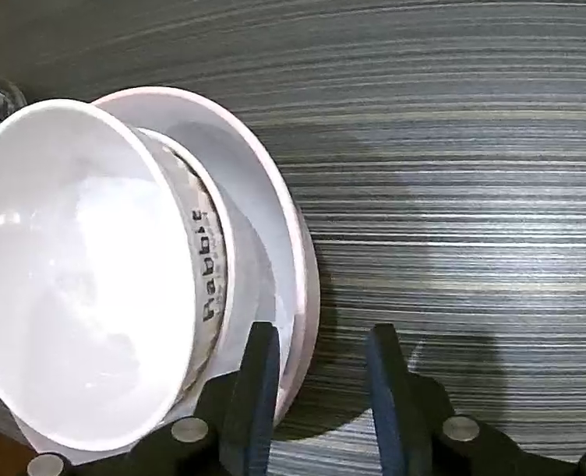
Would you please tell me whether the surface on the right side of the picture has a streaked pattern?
Yes, it does.
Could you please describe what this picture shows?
A stack of pale bowls sits on a dark, streaked surface, with the black fingers of a gripper reaching in from the bottom edge.
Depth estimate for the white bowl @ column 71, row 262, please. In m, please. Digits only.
0.169
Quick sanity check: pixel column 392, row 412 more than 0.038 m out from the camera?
Yes
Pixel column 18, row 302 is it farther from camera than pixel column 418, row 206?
No
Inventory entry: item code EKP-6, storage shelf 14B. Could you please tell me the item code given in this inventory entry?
The item code is EKP-6.
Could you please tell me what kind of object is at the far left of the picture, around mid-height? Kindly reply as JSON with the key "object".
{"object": "bowl"}
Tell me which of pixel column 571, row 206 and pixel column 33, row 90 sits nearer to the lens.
pixel column 571, row 206
